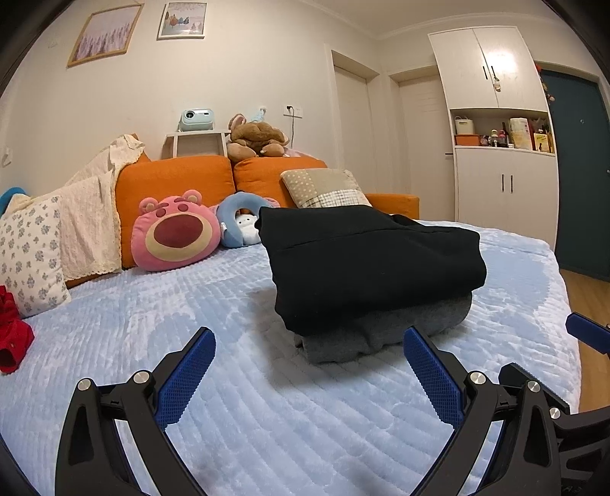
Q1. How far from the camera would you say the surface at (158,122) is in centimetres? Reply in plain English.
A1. Its depth is about 92.4 centimeters.

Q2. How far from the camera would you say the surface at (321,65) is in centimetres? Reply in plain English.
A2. Its depth is about 149.9 centimeters.

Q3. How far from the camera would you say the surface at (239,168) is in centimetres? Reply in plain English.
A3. Its depth is about 108.1 centimeters.

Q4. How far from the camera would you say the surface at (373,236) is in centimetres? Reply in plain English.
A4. Its depth is about 25.0 centimeters.

